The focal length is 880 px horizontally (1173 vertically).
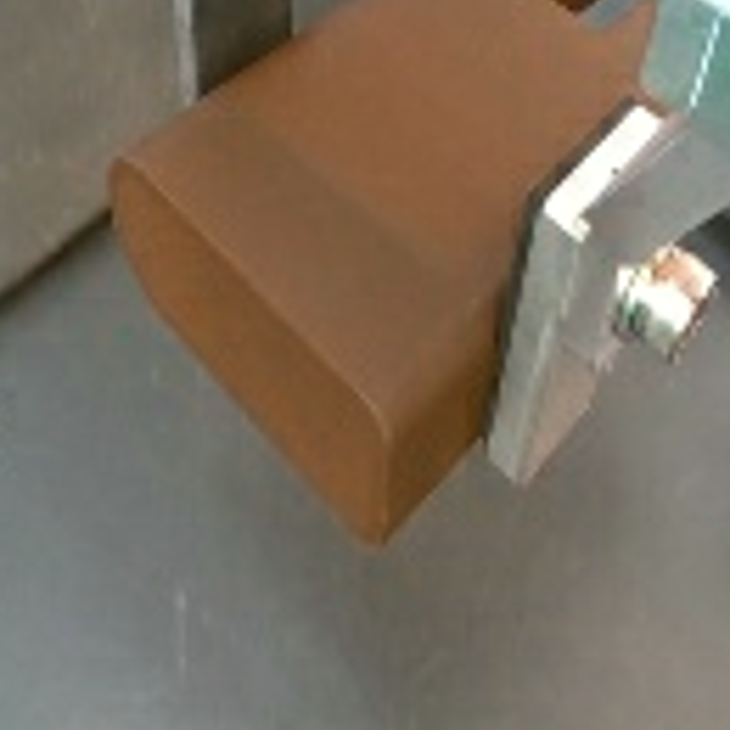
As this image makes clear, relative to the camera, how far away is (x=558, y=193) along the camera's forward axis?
0.368ft

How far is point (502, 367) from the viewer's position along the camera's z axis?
13.1 cm

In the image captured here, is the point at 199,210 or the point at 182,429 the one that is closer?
the point at 199,210

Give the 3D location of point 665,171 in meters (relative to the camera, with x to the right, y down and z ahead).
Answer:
(0.035, -0.017, 0.107)

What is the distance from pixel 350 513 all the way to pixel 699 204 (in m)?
0.06

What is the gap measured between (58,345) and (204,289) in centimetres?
12.0

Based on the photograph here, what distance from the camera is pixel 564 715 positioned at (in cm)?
19.8

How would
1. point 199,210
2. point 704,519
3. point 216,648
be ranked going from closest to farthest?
point 199,210, point 216,648, point 704,519

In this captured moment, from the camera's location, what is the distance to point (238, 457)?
0.23 meters

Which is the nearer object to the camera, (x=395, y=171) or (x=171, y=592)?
(x=395, y=171)

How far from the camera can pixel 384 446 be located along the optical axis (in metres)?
0.12

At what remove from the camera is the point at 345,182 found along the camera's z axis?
0.462ft

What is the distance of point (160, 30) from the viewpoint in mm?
270

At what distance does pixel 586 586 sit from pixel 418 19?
0.11m

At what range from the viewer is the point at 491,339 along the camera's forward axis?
13.0cm

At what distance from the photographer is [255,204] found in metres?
0.14

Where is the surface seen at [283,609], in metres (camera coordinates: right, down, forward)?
(-0.020, 0.044, 0.207)

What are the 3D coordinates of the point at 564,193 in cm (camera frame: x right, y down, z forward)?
(2.5, -1.6, 11.2)

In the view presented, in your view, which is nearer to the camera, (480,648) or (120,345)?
(480,648)

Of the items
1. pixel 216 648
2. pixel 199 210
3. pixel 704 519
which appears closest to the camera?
pixel 199 210

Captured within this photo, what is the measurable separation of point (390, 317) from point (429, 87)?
0.141 feet

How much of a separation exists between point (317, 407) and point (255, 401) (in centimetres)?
1.7
